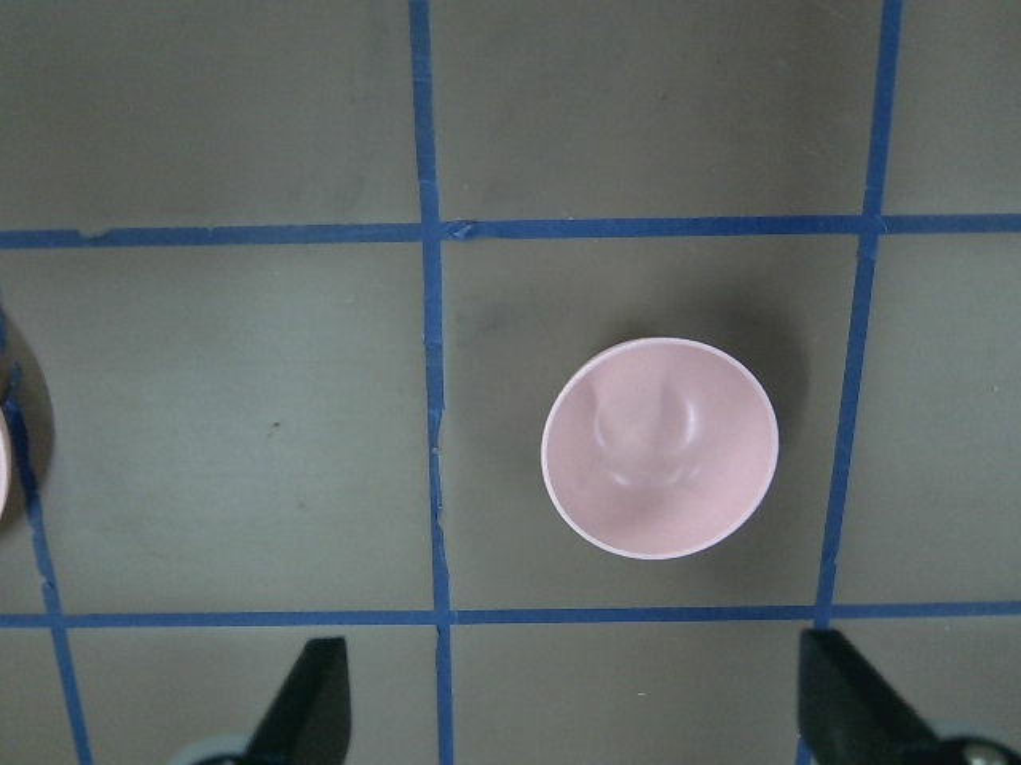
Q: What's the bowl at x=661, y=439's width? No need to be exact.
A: 119 millimetres
